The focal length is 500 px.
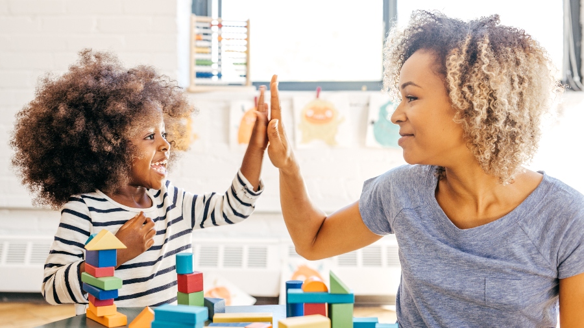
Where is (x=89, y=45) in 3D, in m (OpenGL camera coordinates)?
(-0.94, 0.55, -2.33)

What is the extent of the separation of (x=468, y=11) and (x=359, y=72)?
0.61 meters

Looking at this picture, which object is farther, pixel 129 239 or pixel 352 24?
pixel 352 24

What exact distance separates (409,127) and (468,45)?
179 millimetres

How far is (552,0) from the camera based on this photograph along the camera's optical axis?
2488 millimetres

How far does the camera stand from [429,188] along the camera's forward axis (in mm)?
961

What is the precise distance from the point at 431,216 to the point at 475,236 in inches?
3.5

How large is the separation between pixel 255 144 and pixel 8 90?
68.8 inches

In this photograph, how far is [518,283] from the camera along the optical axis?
82cm

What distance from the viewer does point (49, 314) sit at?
84.0 inches

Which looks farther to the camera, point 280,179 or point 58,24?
point 58,24

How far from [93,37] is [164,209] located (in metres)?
1.44

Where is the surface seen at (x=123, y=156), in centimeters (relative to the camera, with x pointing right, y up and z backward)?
(-40, 2, -119)

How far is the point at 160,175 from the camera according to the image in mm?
1187

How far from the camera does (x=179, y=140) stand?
146 centimetres

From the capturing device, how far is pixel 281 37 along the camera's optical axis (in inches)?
99.7

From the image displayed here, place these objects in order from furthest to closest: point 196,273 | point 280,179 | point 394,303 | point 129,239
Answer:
point 394,303 > point 280,179 > point 129,239 > point 196,273

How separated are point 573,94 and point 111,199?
7.15ft

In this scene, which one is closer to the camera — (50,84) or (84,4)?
(50,84)

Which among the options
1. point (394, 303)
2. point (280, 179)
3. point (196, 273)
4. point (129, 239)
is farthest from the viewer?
point (394, 303)

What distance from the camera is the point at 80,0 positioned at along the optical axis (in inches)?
90.8

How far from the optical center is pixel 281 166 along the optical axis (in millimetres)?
1102

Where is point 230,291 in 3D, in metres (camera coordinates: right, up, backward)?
(-0.28, -0.57, -2.23)
